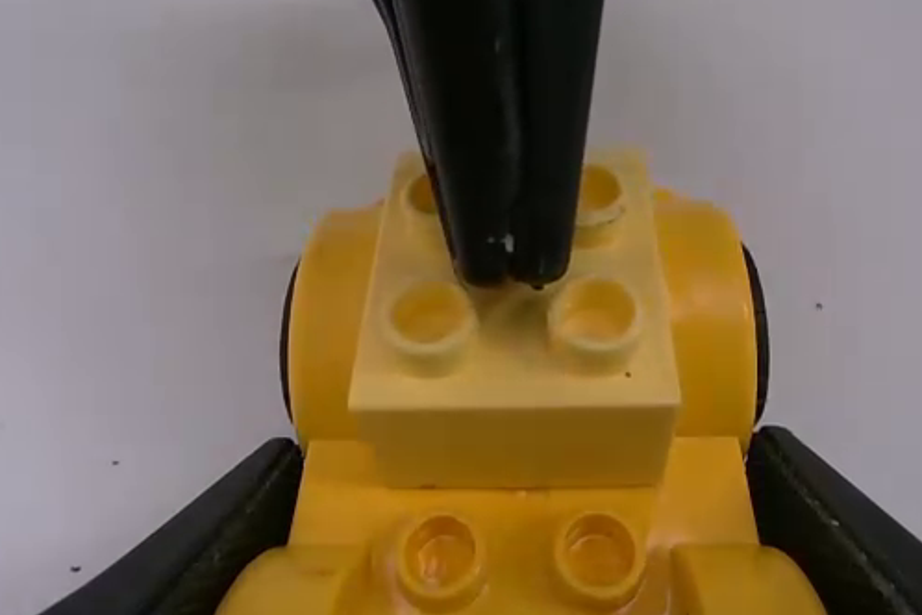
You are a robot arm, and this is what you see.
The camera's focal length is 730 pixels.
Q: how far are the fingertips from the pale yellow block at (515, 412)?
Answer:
2.7 centimeters
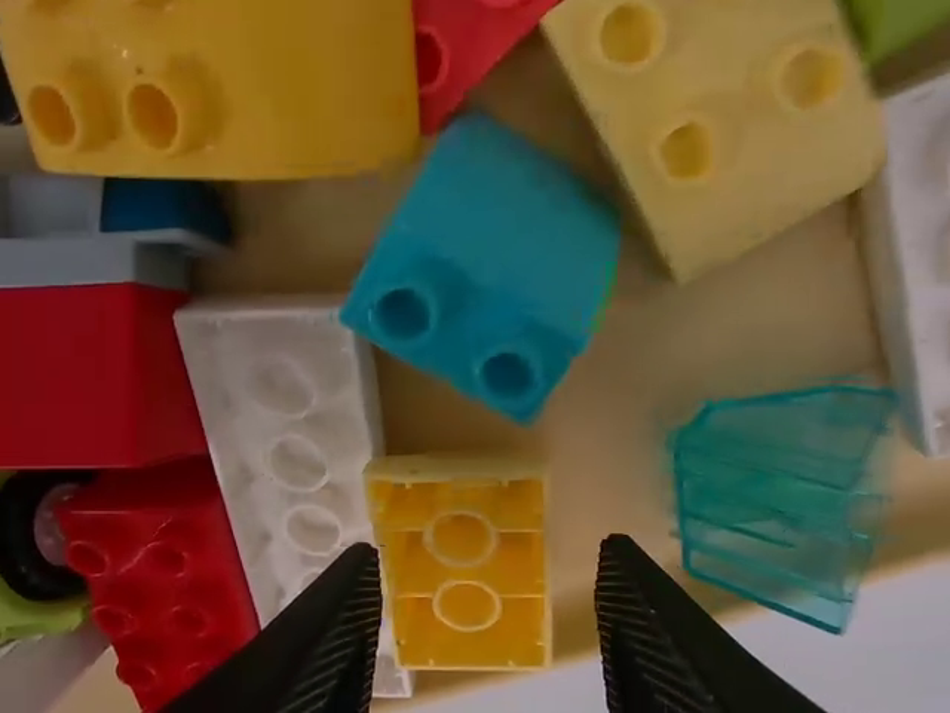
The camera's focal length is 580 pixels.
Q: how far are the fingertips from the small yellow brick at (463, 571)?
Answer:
1.7 centimeters
